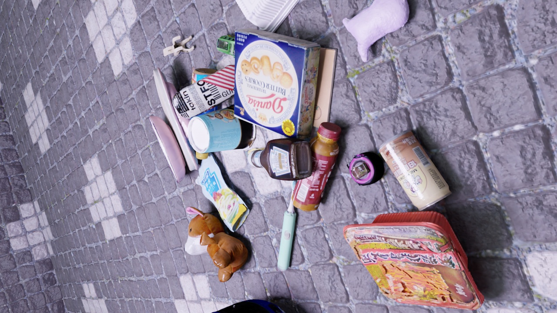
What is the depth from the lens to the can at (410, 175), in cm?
61.7
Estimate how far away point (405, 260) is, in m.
0.57
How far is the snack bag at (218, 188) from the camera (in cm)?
100.0
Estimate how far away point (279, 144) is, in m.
0.84
